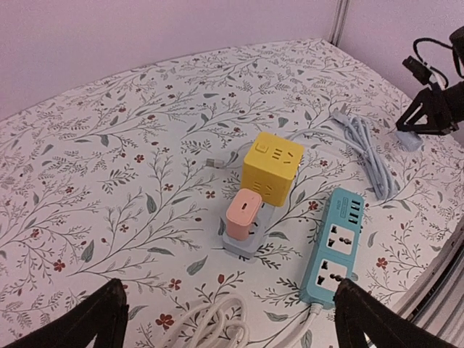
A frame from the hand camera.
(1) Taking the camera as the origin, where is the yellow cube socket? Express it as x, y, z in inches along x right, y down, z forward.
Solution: (1.8, -0.3, 10.7)
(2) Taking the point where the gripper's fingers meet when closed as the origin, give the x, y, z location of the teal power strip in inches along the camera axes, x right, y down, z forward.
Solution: (4.7, 1.9, 6.5)
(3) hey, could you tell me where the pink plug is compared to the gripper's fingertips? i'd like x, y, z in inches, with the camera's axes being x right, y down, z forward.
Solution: (0.6, -0.5, 6.4)
